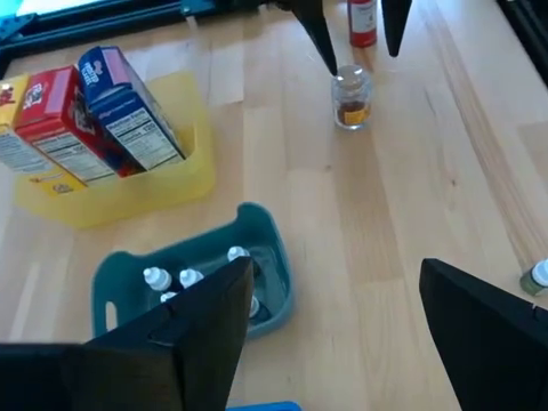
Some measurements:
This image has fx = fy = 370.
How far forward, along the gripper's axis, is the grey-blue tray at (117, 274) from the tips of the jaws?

about 17.5 cm

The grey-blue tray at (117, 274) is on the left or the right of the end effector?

left

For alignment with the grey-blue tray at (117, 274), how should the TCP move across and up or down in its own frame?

16.6 cm left and 10.2 cm down

